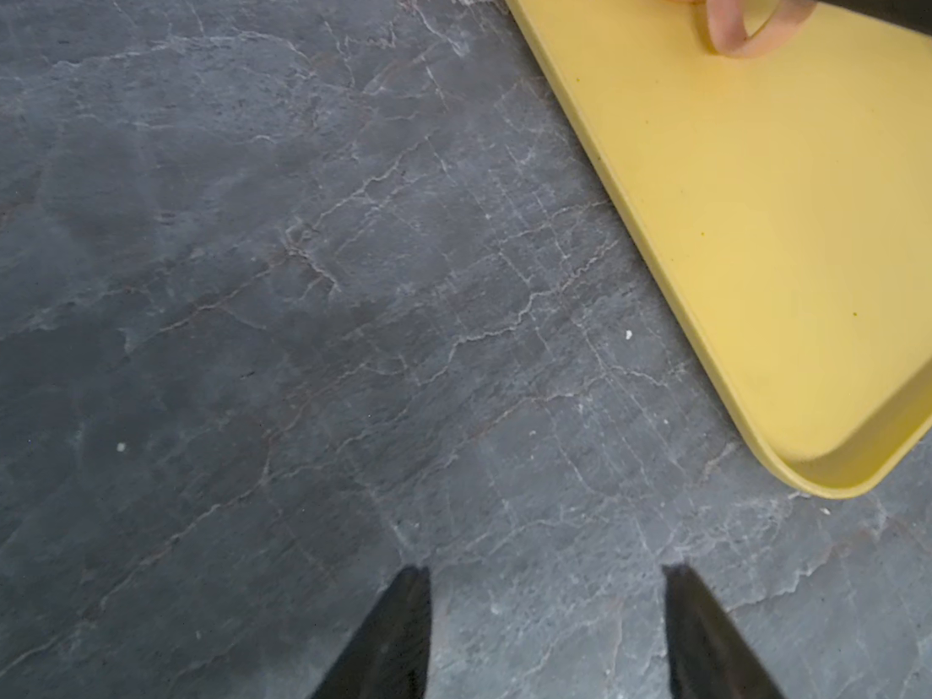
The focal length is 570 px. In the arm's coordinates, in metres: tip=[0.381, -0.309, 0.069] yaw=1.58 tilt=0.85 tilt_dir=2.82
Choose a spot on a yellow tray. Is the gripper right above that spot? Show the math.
Yellow tray: pixel (855, 246)
Going straight down, the gripper lands at: (459, 551)
Error right in the image ≈ 0.153 m
Error up in the image ≈ 0.099 m
Image right, in the arm's axes = (cos(yaw), sin(yaw)) = (cos(1.58), sin(1.58)) = (-0.009, 1.000)
Image up, in the arm's axes = (-sin(yaw), cos(yaw)) = (-1.000, -0.009)
Move = error right × image right + error up × image up = 0.153 × (-0.009, 1.000) + 0.099 × (-1.000, -0.009) = (-0.100, 0.152) m
New position = tip + move = (0.381, -0.309) + (-0.100, 0.152) = (0.281, -0.157) m
Length of the move = √((-0.100)² + 0.152²) = 0.182 m
Lined up (within 0.02 m)? 0.182 ≥ 0.02, so no
